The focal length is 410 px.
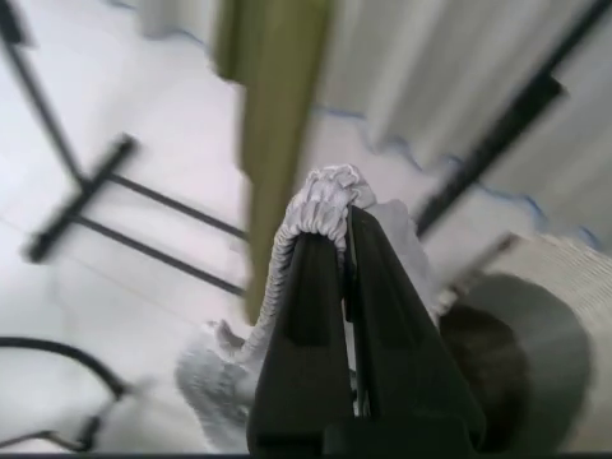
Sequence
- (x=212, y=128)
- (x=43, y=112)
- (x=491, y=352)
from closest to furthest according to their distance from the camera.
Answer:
(x=43, y=112), (x=491, y=352), (x=212, y=128)

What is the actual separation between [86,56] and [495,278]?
131.8 cm

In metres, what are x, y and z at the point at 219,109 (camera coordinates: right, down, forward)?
(-0.267, -0.372, 1.273)

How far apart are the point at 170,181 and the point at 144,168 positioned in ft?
0.26

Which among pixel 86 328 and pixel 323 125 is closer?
pixel 86 328

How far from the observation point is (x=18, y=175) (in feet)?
3.44

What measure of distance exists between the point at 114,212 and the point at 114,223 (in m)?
0.03

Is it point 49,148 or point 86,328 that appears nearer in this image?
point 86,328

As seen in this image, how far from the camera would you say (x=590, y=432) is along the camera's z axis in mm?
645

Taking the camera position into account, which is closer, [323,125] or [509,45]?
[509,45]

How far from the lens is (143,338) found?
92.1 cm

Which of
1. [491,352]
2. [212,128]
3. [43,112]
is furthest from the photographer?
[212,128]

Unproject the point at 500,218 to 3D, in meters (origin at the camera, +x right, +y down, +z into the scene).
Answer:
(0.595, -0.034, 1.271)

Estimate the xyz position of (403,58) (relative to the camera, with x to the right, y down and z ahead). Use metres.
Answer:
(0.250, -0.443, 1.066)

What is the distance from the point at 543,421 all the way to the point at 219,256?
777mm

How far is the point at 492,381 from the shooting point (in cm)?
95.8

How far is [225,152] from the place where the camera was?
1.20 m

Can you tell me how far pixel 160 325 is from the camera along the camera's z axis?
940mm

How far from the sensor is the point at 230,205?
1.11 meters

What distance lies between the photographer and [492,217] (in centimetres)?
126.7

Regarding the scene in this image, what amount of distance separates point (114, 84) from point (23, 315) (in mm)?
716

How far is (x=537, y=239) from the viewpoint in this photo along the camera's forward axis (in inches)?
26.70

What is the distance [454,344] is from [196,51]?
1.19m
